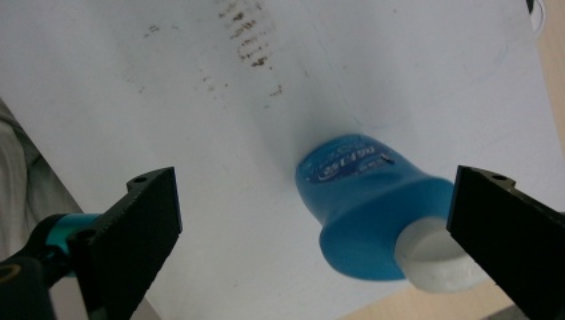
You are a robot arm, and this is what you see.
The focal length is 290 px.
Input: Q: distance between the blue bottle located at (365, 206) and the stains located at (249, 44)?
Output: About 201 mm.
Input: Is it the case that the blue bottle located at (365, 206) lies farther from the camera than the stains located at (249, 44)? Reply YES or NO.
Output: NO.
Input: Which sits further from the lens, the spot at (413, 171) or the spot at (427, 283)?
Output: The spot at (413, 171).
